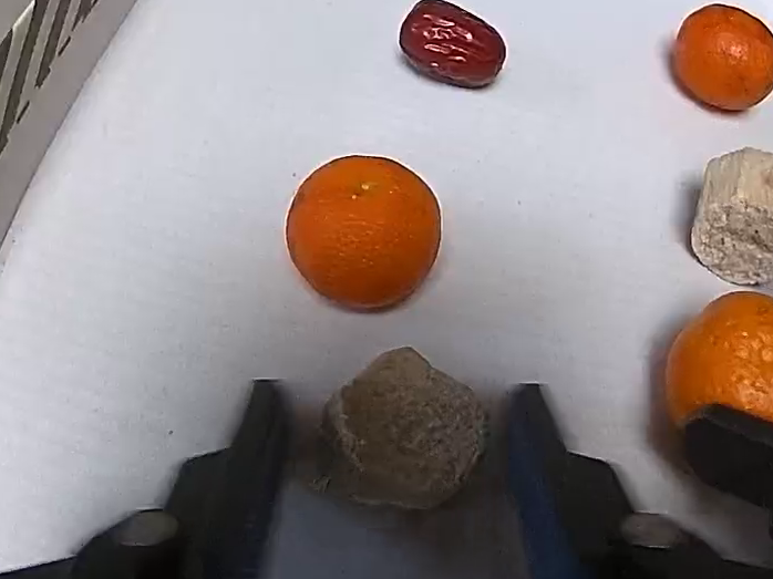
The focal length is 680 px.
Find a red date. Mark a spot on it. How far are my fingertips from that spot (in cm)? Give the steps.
Where the fingertips would meet: at (392, 419), depth ≈ 13.1 cm
Red date: at (447, 45), depth ≈ 16.8 cm
Forward = object depth - fingertip depth = 16.8 - 13.1 = 3.7 cm
Right of the fingertips ≈ 1.4 cm
Down from the fingertips ≈ -8.4 cm
Total distance = sqrt(forward^2 + right^2 + down^2) = sqrt(3.7^2 + 1.4^2 + (-8.4)^2) = 9.3 cm
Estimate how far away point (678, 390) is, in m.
0.125
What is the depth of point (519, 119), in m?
0.177
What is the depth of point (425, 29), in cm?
16.8
